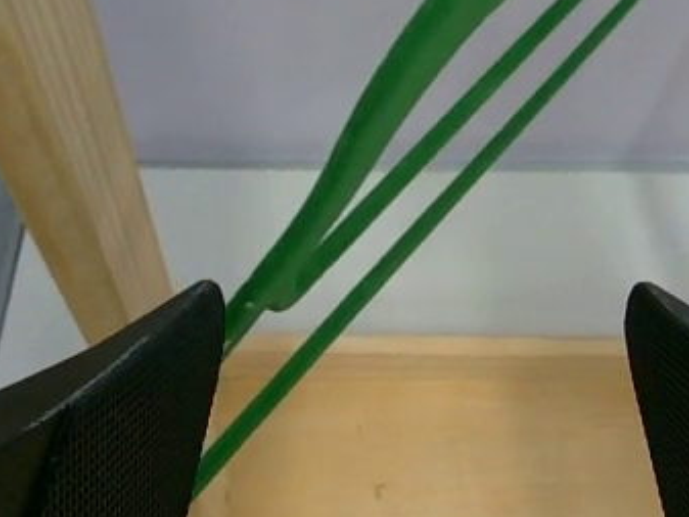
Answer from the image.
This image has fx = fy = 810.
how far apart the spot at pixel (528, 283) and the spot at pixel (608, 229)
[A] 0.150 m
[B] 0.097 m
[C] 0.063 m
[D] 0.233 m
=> B
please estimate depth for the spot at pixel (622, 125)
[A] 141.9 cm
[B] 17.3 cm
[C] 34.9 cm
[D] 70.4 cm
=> D
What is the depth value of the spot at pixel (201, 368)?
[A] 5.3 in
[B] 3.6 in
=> A
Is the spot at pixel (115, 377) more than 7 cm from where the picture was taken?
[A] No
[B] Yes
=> B
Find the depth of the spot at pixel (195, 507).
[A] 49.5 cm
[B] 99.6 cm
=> A
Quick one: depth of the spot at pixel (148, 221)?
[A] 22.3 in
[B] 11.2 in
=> B
